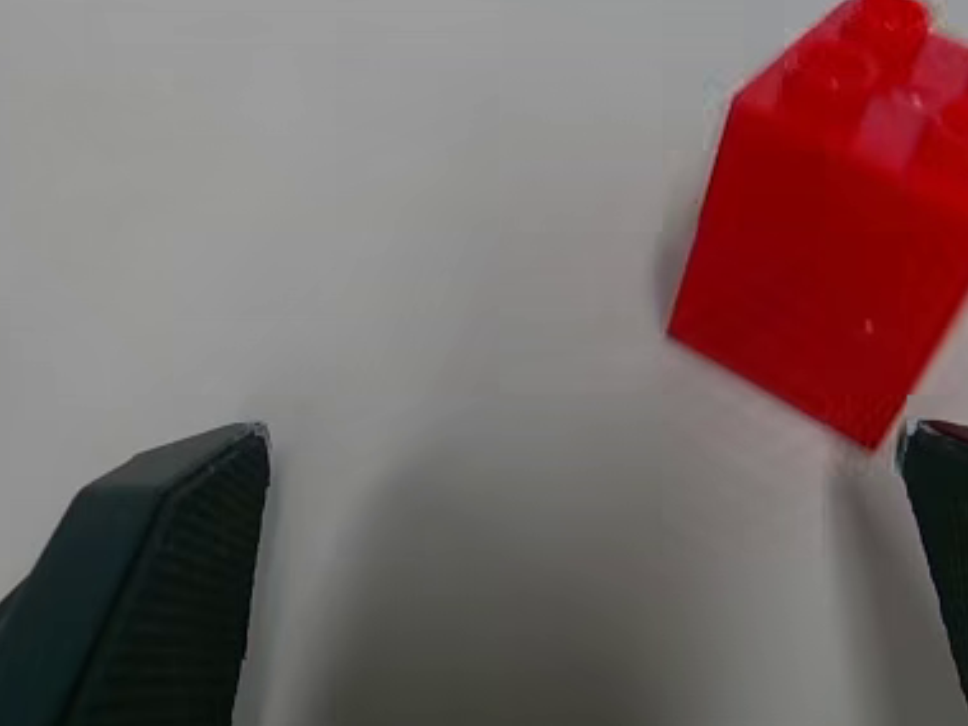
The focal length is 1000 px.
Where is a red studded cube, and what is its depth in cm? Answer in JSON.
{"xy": [882, 156], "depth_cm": 9.4}
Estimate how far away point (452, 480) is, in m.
0.109
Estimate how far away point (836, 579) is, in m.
0.104
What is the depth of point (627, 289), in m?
0.127
